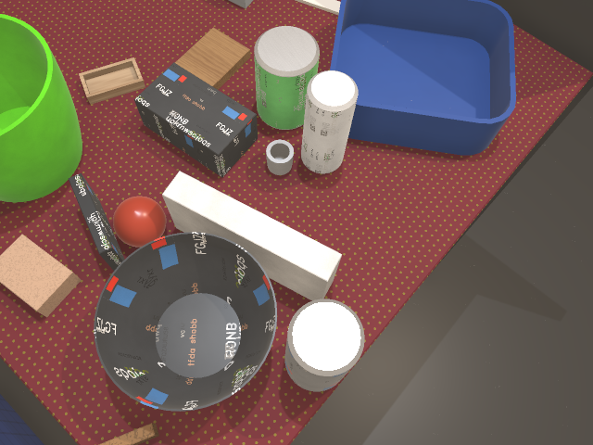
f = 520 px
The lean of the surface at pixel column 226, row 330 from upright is 90 degrees.
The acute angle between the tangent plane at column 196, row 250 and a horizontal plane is 69 degrees.
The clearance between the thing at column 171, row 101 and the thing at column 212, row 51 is 1.6 cm.
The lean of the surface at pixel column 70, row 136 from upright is 8 degrees.
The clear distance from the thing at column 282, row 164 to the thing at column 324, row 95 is 1.1 cm.
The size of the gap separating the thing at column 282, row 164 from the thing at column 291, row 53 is 3.3 cm.
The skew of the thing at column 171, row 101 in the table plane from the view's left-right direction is 36 degrees.
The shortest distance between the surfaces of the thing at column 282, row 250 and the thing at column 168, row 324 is 0.9 cm.
